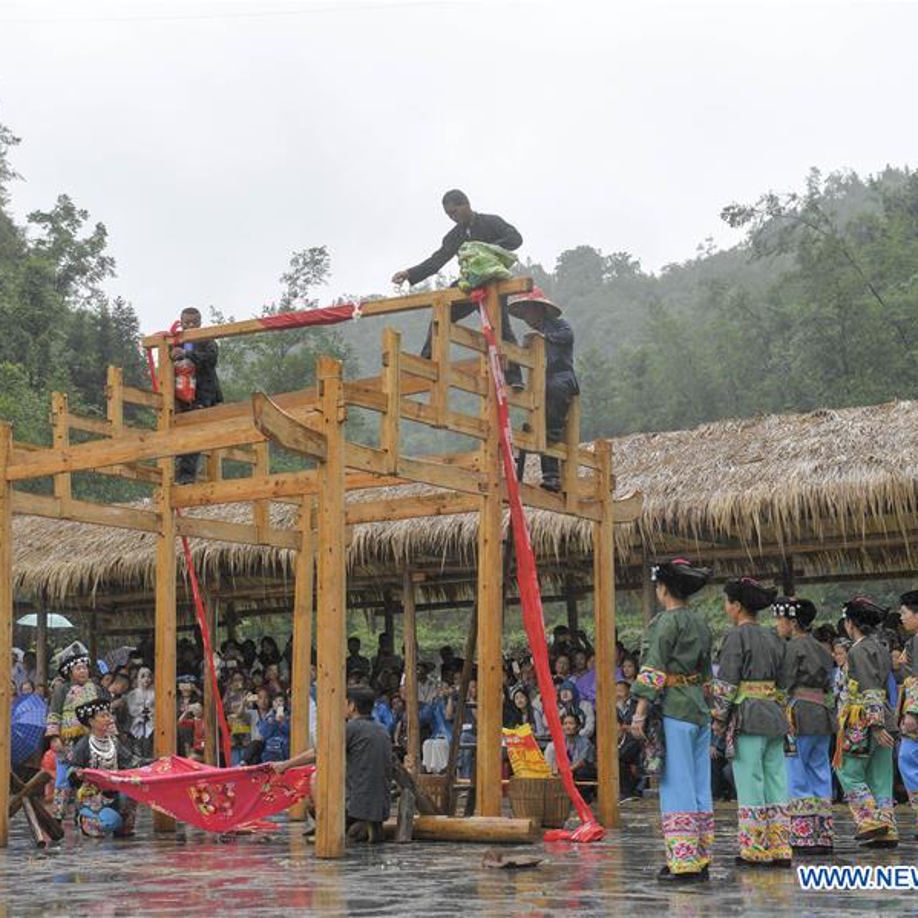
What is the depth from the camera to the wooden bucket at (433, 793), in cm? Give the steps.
Edge pixels: (429, 773), (436, 814)
True size parallel to the image plane ≈ 32.5 cm
Apparent size = sqrt((436 - 429)^2 + (814 - 773)^2) = 42 px
Focal length ≈ 1410 px
Distance from the camera = focal length * true size / apparent size = 1410 * 32.5 / 42 = 1091.1 cm
